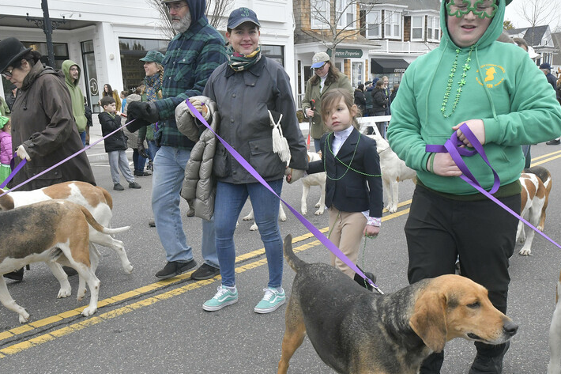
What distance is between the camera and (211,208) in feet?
14.7

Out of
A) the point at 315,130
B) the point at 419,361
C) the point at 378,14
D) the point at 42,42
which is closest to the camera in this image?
the point at 419,361

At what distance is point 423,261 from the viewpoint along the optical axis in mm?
3043

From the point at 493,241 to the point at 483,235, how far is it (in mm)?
63

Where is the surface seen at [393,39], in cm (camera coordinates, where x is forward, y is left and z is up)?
(4008, -792, 1024)

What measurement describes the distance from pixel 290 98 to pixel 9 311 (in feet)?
10.0

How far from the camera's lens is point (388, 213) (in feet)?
26.5

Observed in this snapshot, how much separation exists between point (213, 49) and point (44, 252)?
2.27m

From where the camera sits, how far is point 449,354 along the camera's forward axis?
3706mm

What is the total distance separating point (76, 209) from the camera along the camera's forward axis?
4.53 meters

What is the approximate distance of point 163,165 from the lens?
5029mm

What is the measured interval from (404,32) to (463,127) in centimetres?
4097

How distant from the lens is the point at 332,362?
262cm

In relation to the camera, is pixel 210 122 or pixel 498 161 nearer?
pixel 498 161

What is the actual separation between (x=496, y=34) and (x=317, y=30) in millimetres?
31508

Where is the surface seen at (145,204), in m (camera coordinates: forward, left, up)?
(8.83, 2.26, -0.30)

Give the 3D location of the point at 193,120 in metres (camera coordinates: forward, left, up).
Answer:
(4.31, 0.70, 0.51)

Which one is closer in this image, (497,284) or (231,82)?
(497,284)

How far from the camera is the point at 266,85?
4.24 meters

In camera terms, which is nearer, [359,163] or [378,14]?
[359,163]

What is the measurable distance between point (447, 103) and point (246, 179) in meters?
1.81

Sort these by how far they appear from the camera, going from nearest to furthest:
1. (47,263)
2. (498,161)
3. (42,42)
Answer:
(498,161) → (47,263) → (42,42)

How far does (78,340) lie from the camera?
3936mm
